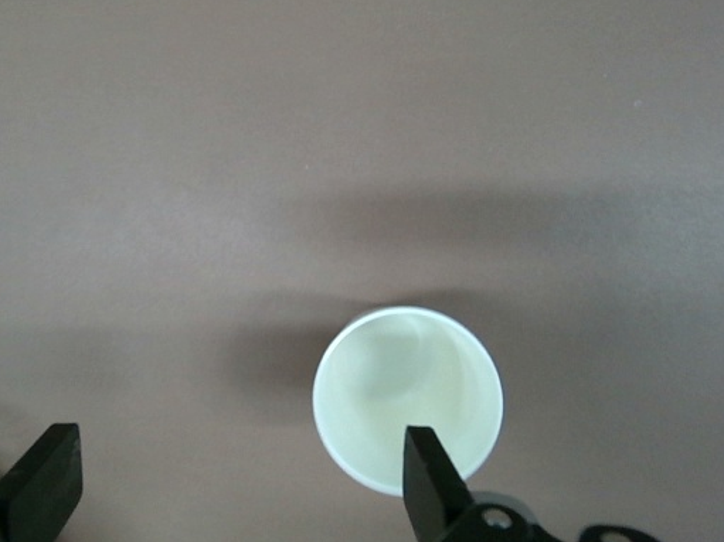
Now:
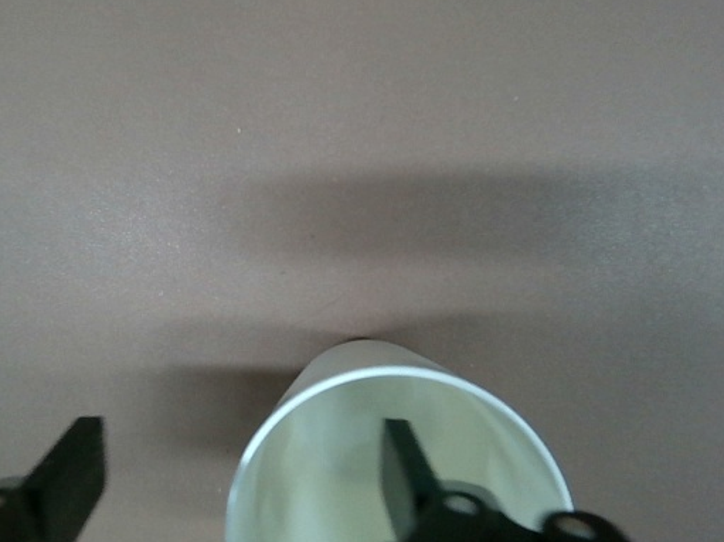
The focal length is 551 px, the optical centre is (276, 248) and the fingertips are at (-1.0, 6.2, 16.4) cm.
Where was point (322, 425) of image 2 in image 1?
[358, 361]
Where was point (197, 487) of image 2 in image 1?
[276, 404]
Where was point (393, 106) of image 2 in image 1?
[413, 150]
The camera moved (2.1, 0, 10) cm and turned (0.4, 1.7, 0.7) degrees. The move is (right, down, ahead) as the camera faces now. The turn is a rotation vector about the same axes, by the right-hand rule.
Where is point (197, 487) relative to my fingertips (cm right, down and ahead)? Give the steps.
Same point in image 1: (276, 404)
Lens distortion: small
Corrected for the turn = (276, 404) rotated by (-0.4, -1.7, -0.7) degrees = (262, 408)
Parallax in y = 408 - 487 = -79 px
Pixels from centre = 408 - 248 = 160 px
Depth = (focal length * move down - pixels from centre * move ahead) / parallax = (551 * 0 - 160 * 10) / (-79) = (0 - 1600) / (-79) = -1600 / (-79) = 20.3 cm
Right of the camera = (x - centre x) * depth / focal length = (197 - 276) * 20.3 / 551 = -2.9 cm
Down from the camera = (y - centre y) * depth / focal length = (487 - 248) * 20.3 / 551 = 8.8 cm
Offset = (right, down, depth) - fingertips = (-2.9, 8.8, 20.3) - (-1.0, 6.2, 16.4) = (-1.9, 2.6, 3.9) cm
If I closed now, would that point be between the fingertips? no
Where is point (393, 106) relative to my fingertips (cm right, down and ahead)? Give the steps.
Same point in image 1: (413, 150)
Lens distortion: small
Corrected for the turn = (413, 150) rotated by (-0.4, -1.7, -0.7) degrees = (394, 153)
Parallax in y = 153 - 106 = 47 px
Pixels from centre = 153 - 248 = -95 px
Depth = (focal length * move down - pixels from centre * move ahead) / parallax = (551 * 0 - (-95) * 10) / 47 = (0 - (-950)) / 47 = 950 / 47 = 20.2 cm
Right of the camera = (x - centre x) * depth / focal length = (393 - 276) * 20.2 / 551 = 4.3 cm
Down from the camera = (y - centre y) * depth / focal length = (106 - 248) * 20.2 / 551 = -5.2 cm
Offset = (right, down, depth) - fingertips = (4.3, -5.2, 20.2) - (-1.0, 6.2, 16.4) = (5.3, -11.4, 3.8) cm
If I closed now, would that point be between the fingertips? no
